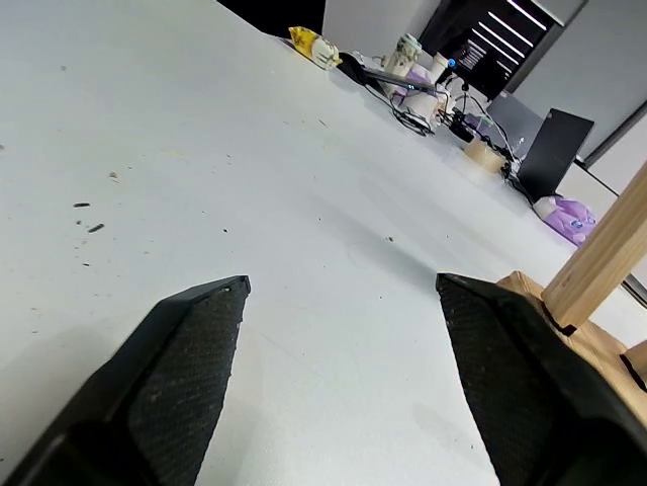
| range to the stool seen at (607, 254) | 214 millimetres |
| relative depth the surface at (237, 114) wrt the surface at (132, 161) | 101 millimetres |
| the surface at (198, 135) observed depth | 211 millimetres |
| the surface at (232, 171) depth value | 203 millimetres |
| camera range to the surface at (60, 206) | 125 millimetres |
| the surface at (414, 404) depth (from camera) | 147 millimetres |
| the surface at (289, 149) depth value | 272 millimetres |
